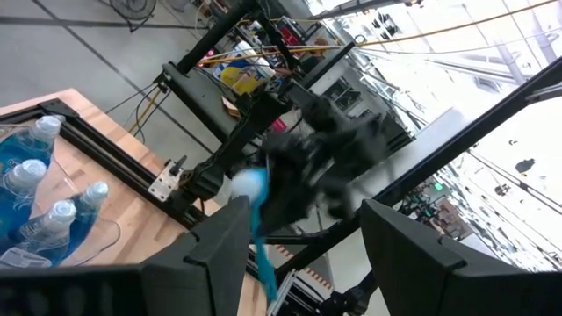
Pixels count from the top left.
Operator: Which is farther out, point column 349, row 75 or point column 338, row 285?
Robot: Point column 349, row 75.
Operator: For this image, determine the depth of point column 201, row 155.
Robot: 2.80 m.
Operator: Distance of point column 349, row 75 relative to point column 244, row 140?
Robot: 4.79 m.
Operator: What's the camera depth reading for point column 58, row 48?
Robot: 2.19 m.
